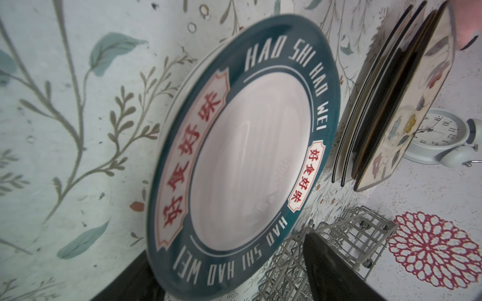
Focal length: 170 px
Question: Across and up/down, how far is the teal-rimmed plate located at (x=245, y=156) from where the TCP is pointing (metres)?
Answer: right by 0.007, then up by 0.021

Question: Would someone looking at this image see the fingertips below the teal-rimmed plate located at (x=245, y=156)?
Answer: yes

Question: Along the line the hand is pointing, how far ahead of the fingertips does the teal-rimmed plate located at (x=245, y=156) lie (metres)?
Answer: 0.055

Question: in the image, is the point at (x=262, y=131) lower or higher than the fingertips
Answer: higher

